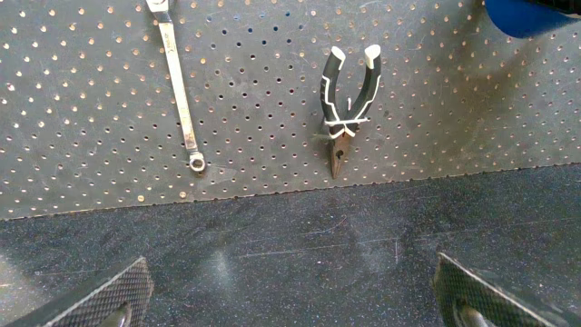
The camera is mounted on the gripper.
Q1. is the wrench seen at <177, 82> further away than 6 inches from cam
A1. yes

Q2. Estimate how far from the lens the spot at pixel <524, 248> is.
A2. The distance between the lens and the spot at pixel <524, 248> is 11.3 inches.

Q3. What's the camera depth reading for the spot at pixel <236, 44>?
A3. Relative to the camera, the spot at pixel <236, 44> sits at a depth of 11.8 inches.

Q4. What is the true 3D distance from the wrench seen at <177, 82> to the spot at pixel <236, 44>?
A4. From the wrench seen at <177, 82> to the spot at pixel <236, 44> it is 2.9 inches.

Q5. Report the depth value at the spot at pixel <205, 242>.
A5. The camera's distance to the spot at pixel <205, 242> comes out to 12.5 inches.

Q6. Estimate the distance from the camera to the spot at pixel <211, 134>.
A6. In camera coordinates, the spot at pixel <211, 134> has a depth of 13.4 inches.

